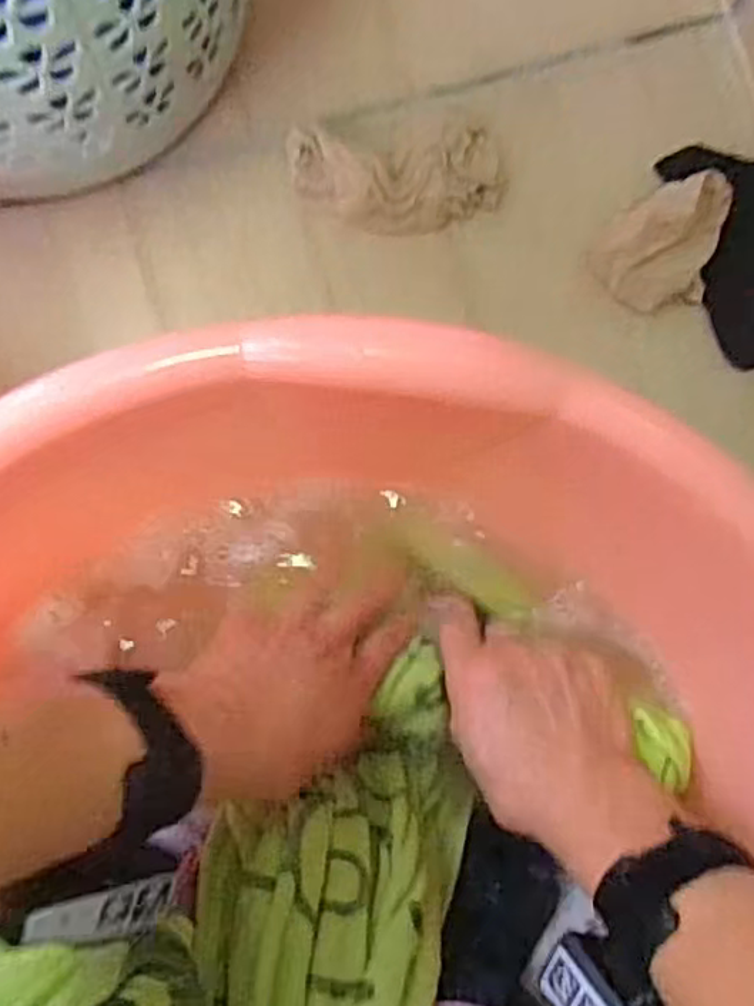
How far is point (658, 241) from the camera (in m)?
0.464
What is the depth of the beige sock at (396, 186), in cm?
49.9
